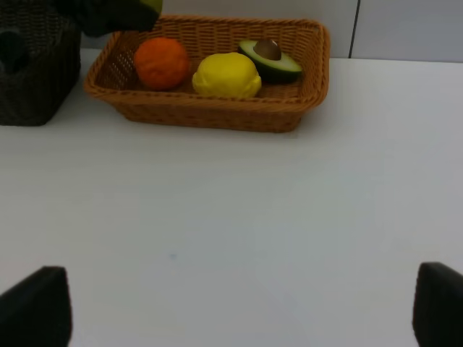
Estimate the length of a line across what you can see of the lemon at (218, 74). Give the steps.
True span ≈ 8.2 cm
Opposite edges: (194, 74), (259, 76)
Span in pixels = √((259 - 194)² + (76 - 74)²) = 65 px
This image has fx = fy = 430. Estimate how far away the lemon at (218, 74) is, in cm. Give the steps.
Depth = focal length × true span / span in pixels = 430 × 8.2 / 65 = 54.2 cm
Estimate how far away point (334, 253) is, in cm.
42.8
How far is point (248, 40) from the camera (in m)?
0.629
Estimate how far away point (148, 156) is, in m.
0.538
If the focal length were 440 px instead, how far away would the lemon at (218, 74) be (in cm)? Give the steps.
Depth = focal length × true span / span in pixels = 440 × 8.2 / 65 = 55.5 cm
